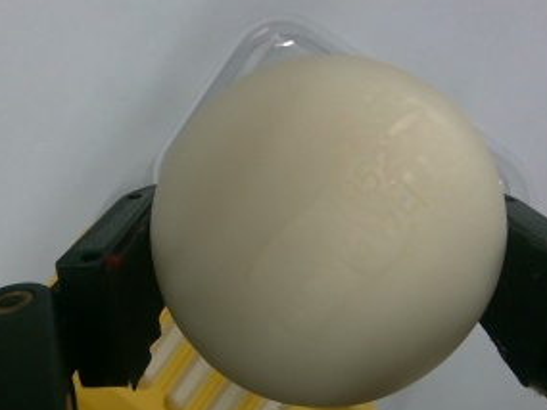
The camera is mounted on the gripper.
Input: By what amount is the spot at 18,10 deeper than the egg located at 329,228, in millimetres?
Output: 131
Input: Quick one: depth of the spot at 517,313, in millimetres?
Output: 78
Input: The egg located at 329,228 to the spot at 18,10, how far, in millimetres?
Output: 211
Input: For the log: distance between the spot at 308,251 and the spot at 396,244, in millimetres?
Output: 15
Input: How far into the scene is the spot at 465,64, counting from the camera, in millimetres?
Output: 170
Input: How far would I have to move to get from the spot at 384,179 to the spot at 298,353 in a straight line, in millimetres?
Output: 33
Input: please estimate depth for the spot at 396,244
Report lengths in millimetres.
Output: 69
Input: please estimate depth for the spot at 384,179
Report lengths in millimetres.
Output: 69
